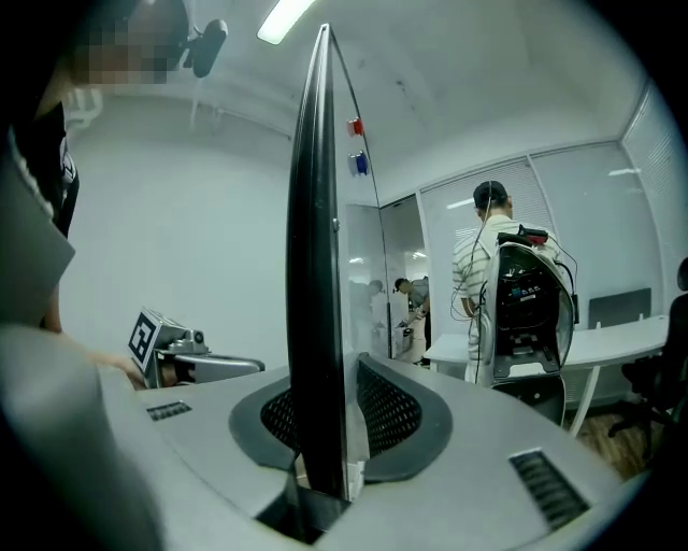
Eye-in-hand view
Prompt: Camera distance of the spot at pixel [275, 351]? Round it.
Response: Approximately 1.52 metres.

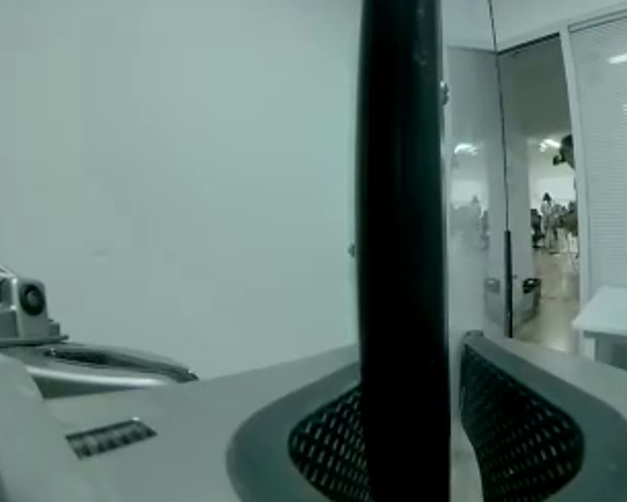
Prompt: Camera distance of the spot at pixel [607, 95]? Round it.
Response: Approximately 1.00 metres.

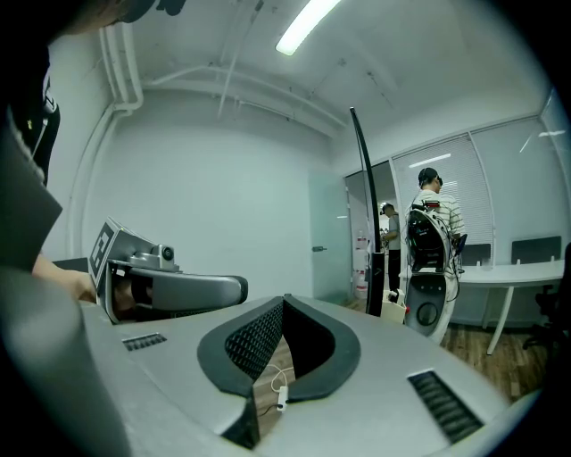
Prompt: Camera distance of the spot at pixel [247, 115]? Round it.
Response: Approximately 1.83 metres.

